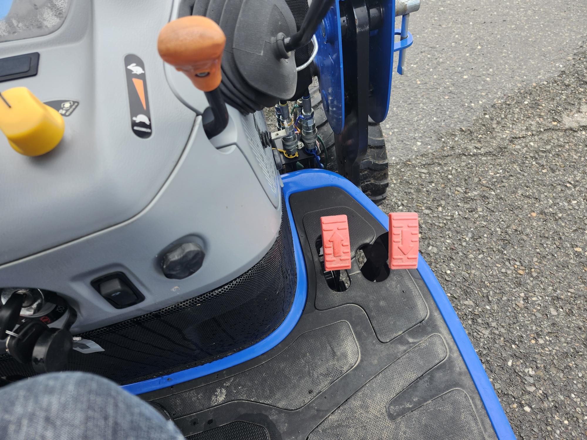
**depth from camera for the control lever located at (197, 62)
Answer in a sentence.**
Measured from the camera, the control lever located at (197, 62) is 0.425 m away.

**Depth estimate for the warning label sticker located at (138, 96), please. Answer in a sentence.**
The estimated depth of the warning label sticker located at (138, 96) from the camera is 0.537 m.

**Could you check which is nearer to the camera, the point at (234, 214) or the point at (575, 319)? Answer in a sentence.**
Comparing how far the point at (234, 214) and the point at (575, 319) are from the camera, the nearer is the point at (234, 214).

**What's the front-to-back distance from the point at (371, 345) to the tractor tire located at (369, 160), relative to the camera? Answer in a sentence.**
Measured from the camera, the tractor tire located at (369, 160) sits behind the point at (371, 345) by 0.265 m.

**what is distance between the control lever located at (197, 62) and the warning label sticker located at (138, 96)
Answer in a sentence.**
As the crow flies, the control lever located at (197, 62) to the warning label sticker located at (138, 96) is 0.136 m.

